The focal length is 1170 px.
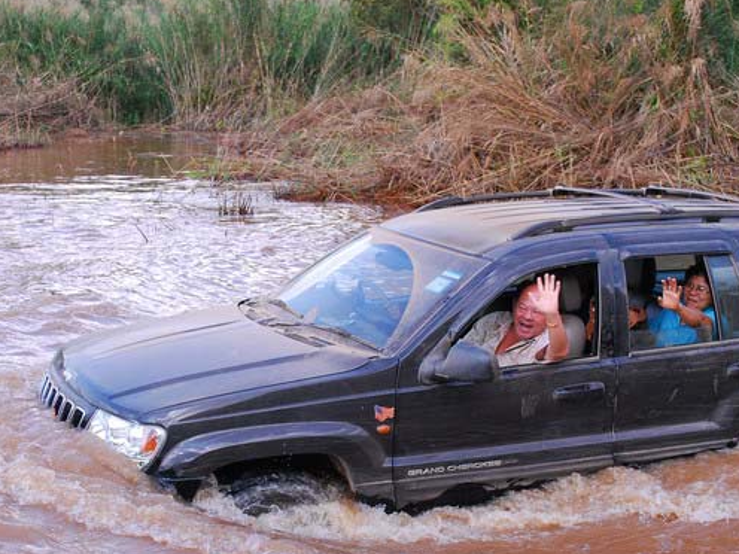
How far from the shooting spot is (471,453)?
18.5 ft

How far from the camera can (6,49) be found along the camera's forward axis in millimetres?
23149

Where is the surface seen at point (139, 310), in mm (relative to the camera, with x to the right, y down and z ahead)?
(-1968, 286, 9904)

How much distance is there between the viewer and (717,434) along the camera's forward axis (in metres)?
6.19

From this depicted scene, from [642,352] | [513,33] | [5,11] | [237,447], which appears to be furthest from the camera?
[5,11]

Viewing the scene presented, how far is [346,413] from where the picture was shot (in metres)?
5.32

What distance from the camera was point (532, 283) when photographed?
5880 mm

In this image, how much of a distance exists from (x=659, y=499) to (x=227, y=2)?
1936 cm

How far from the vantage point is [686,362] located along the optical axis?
6102mm

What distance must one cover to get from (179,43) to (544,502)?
19312 millimetres

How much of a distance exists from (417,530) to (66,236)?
28.7ft

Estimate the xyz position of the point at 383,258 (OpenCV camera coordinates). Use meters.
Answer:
(0.08, -0.10, 6.32)

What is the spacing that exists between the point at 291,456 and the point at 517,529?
1.23m

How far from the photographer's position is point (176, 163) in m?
20.3

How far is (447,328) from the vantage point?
5594mm

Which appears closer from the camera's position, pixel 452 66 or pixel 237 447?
pixel 237 447

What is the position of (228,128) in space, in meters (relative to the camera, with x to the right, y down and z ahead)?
(-2.71, -2.84, 22.48)

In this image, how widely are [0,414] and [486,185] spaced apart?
921 centimetres

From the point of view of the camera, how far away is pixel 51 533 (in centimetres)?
521

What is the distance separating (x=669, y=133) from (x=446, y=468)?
10.5 metres

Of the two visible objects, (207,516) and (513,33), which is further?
(513,33)

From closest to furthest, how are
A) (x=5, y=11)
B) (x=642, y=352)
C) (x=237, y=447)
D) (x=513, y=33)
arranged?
(x=237, y=447)
(x=642, y=352)
(x=513, y=33)
(x=5, y=11)

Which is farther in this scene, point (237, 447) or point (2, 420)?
point (2, 420)
